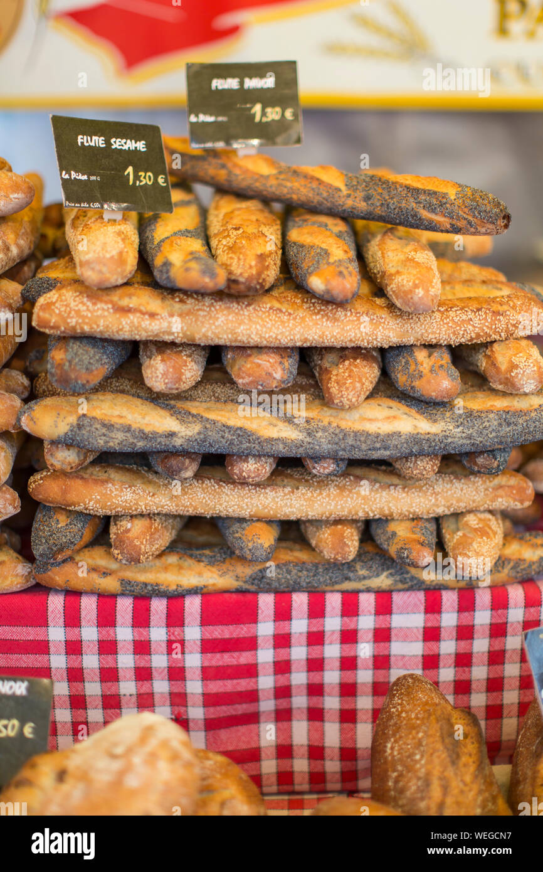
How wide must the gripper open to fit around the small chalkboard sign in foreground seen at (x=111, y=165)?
10.9 cm
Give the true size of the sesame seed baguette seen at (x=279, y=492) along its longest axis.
45.5 cm
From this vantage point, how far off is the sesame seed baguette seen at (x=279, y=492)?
87.6 cm
